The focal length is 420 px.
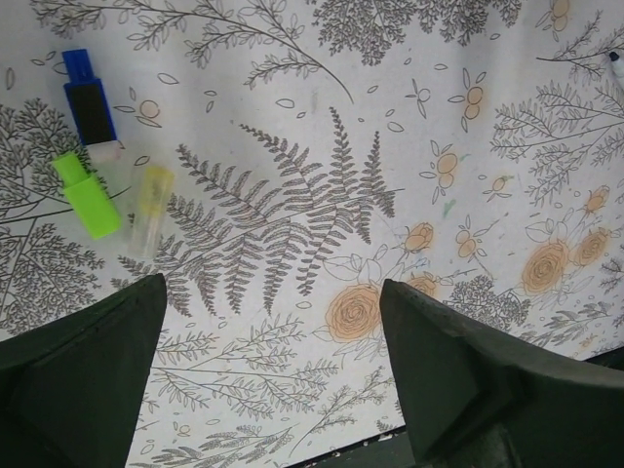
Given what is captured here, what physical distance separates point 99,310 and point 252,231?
108 mm

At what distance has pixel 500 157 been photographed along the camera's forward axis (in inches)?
9.79

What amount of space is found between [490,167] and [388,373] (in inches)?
5.75

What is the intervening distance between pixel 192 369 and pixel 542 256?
241 millimetres

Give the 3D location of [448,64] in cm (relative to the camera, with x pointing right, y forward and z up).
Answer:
(6.6, 21.2, 8.3)

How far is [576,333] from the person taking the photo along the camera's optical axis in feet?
1.160

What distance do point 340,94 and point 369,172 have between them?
4.3 centimetres

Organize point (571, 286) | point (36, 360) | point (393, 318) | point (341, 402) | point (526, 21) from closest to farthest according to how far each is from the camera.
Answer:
point (36, 360) < point (393, 318) < point (526, 21) < point (341, 402) < point (571, 286)

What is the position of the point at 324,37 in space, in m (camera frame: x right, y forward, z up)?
(0.005, 0.183, 0.085)

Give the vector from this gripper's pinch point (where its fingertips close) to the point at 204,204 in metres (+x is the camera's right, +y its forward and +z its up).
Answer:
(-0.035, 0.042, 0.034)

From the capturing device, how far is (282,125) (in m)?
0.190

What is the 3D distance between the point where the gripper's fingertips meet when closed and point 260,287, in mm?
72

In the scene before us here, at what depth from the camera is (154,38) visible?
0.515ft

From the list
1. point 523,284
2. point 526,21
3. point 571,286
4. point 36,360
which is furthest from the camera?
point 571,286

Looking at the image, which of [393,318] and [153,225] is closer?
[393,318]

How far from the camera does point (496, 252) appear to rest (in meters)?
0.279

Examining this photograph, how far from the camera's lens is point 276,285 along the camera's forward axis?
223 millimetres

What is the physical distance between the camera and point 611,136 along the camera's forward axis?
0.278 metres

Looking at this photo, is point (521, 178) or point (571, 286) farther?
point (571, 286)

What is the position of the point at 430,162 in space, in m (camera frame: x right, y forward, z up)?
(0.063, 0.231, 0.038)

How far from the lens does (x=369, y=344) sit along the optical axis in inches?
10.49

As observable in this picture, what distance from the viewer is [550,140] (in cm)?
25.9

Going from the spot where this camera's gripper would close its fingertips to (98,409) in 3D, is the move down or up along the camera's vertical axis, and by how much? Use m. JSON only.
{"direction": "down", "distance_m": 0.020}

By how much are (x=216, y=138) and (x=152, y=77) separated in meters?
0.036

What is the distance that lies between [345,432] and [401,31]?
251 millimetres

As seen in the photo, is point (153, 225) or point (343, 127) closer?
point (153, 225)

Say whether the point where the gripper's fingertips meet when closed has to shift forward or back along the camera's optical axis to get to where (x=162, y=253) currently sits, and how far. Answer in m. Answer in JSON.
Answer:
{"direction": "forward", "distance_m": 0.042}
